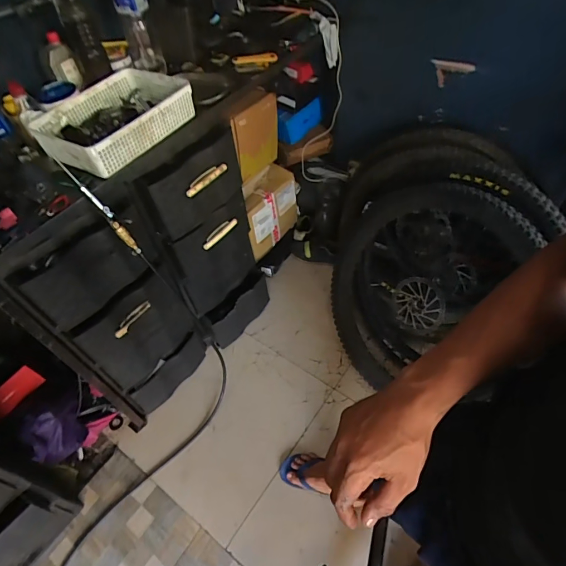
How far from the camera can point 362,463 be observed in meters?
0.366

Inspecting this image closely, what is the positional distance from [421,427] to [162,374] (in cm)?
111.5

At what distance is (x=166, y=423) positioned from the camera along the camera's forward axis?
4.588 ft

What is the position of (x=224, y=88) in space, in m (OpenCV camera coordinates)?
(-0.163, -0.546, 1.103)

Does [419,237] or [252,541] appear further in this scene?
[419,237]

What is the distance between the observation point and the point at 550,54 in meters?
1.163

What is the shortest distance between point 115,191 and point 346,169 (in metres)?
1.060

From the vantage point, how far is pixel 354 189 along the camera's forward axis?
4.779 feet

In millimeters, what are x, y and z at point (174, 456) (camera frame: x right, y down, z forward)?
(-366, 584, 1321)

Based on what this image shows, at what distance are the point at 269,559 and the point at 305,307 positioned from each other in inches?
34.56

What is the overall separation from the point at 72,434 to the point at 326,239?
48.00 inches

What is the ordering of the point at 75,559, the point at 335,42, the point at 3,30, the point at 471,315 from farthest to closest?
the point at 335,42 > the point at 75,559 > the point at 3,30 > the point at 471,315

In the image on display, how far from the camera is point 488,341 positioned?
0.386m

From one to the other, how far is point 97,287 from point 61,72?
0.572m

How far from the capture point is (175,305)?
1.229 meters

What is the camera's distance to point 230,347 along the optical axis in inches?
60.59

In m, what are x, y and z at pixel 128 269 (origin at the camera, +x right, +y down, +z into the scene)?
(-0.379, -0.032, 0.964)

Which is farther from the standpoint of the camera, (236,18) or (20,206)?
(236,18)

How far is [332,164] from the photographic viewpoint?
1.663 meters

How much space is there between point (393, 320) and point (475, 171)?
60.1cm

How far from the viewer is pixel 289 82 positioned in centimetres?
147.0

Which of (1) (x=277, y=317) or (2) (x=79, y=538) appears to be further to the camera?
(1) (x=277, y=317)

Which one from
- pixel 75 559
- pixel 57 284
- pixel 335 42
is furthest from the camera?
pixel 335 42
